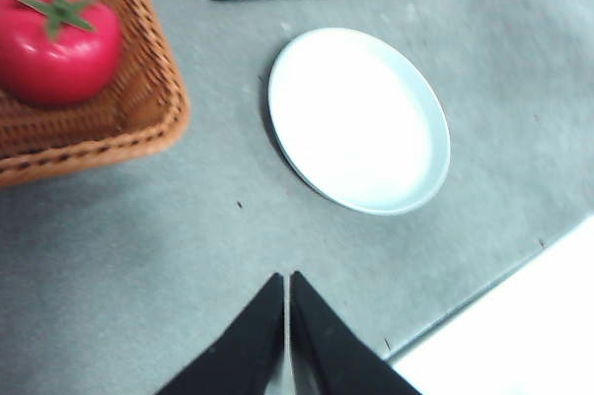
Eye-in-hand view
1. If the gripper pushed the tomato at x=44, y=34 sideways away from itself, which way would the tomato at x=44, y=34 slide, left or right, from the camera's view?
left
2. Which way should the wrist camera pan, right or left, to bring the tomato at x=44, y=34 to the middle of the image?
left
